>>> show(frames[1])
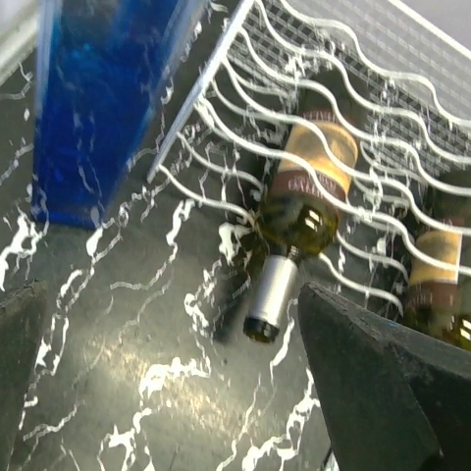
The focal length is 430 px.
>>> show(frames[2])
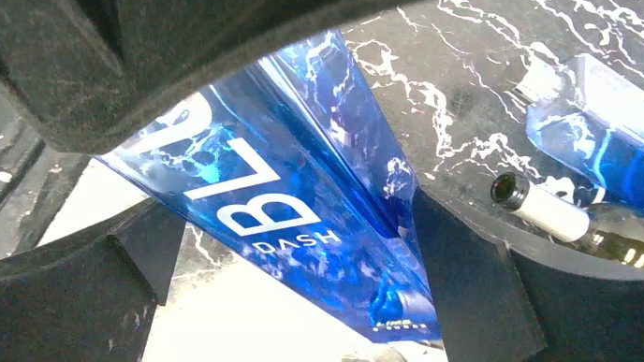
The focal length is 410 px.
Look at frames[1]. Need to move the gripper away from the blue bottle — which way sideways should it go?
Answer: Right
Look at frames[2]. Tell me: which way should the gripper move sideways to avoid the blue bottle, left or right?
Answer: Left
